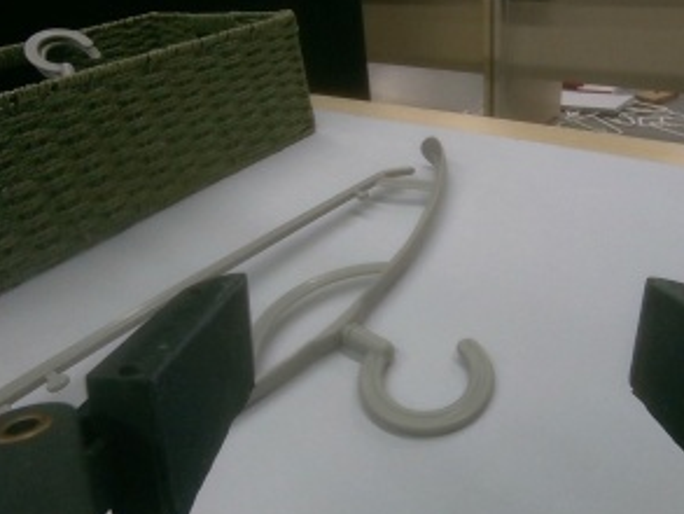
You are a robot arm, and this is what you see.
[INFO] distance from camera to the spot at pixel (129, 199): 0.426 metres
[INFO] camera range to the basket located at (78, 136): 0.390 metres
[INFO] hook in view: yes
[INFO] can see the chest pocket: no
